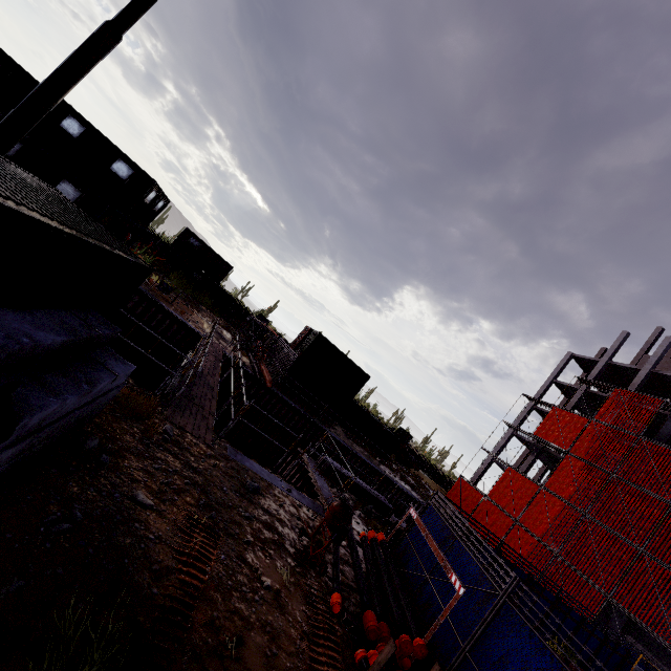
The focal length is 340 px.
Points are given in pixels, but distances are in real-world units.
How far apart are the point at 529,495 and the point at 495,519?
4.03 metres

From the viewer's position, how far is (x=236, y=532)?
6.20m

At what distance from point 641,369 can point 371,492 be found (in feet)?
115

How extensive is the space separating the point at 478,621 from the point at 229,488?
5.39 meters

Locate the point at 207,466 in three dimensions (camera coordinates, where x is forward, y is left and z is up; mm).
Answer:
(7484, 2865, -2912)

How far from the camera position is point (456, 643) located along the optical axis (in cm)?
611

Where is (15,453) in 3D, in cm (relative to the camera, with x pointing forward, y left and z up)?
(359, 342, -126)

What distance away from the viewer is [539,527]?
2914 centimetres

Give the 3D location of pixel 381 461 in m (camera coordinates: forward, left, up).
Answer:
(29.27, -3.98, -11.02)

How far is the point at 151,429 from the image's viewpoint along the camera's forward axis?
676cm

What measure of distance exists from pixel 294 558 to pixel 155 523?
3.23m

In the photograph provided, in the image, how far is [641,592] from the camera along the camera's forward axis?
22.3m

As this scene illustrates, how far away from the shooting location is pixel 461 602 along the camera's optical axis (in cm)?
658

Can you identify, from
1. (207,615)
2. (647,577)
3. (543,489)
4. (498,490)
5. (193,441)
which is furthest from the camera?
(498,490)

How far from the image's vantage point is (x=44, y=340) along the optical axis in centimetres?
392

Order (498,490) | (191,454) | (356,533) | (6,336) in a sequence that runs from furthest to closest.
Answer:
(498,490), (356,533), (191,454), (6,336)

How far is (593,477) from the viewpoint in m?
28.6

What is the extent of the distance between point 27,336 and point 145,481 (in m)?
3.04

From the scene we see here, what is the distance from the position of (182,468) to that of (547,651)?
22.4 feet

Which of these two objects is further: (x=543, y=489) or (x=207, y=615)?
(x=543, y=489)

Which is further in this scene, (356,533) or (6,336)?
(356,533)

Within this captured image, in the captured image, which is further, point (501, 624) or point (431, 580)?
point (431, 580)

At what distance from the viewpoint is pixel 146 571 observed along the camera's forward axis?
13.4ft
